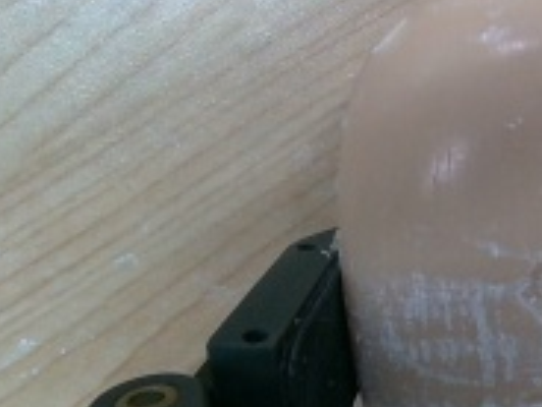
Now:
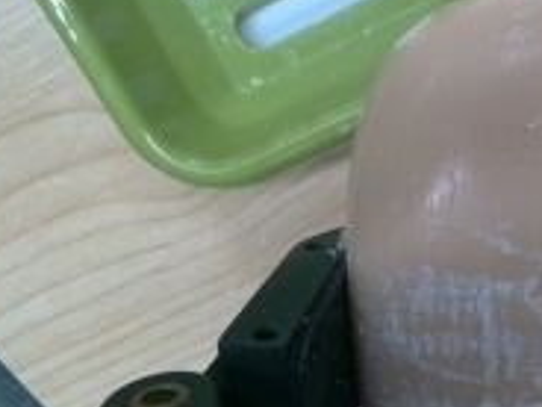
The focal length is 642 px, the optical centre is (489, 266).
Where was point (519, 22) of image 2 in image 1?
moved
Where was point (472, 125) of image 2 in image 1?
moved
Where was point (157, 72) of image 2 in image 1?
out of view
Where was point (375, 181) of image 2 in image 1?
moved
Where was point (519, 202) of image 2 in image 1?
moved
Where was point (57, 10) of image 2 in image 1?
out of view
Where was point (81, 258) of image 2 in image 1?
out of view
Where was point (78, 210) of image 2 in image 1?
out of view
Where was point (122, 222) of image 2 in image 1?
out of view
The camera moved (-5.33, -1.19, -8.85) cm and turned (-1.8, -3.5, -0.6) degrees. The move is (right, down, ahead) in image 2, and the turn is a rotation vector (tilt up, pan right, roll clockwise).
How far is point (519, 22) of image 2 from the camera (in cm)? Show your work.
Same point in image 1: it moved, so can't triangulate
Depth by eye ≈ 6.3 cm
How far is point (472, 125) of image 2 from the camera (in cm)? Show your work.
Same point in image 1: it moved, so can't triangulate
Depth by eye ≈ 6.3 cm
